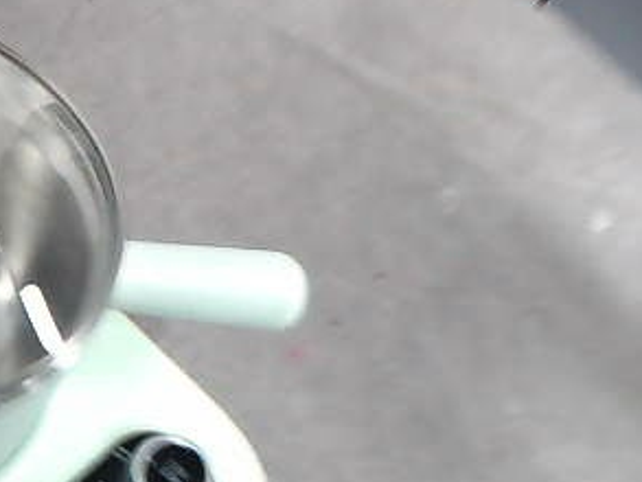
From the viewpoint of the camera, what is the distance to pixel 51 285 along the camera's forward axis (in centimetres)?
32.5

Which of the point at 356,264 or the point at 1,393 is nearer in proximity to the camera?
the point at 1,393

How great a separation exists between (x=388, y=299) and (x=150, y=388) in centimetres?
21.3

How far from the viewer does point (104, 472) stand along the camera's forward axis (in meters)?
0.371

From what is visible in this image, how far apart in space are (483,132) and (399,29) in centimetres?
10.2

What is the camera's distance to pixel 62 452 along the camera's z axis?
1.210 ft

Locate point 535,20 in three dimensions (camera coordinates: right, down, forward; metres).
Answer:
(0.174, -0.179, 0.851)

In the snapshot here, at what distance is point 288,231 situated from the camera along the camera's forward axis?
0.580 metres

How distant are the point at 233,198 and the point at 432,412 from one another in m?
0.166

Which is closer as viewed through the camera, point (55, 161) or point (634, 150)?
point (55, 161)

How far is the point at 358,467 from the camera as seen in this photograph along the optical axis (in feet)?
1.648

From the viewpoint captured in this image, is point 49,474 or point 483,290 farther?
point 483,290

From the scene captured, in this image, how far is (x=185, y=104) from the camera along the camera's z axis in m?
0.602

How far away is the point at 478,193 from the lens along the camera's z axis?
2.230 feet

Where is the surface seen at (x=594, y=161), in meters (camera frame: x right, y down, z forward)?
(0.202, -0.058, 0.766)

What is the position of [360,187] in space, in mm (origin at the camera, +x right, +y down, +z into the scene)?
(24, -33, 630)

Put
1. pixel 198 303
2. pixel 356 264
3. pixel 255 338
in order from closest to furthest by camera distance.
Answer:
pixel 198 303 → pixel 255 338 → pixel 356 264

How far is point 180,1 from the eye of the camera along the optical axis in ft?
2.150

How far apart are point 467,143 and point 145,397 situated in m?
0.375

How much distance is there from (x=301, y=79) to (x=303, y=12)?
6.9 cm

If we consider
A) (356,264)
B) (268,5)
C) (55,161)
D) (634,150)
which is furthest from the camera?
(634,150)

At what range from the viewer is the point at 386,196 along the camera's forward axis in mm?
636

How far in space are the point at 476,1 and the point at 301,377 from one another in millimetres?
424
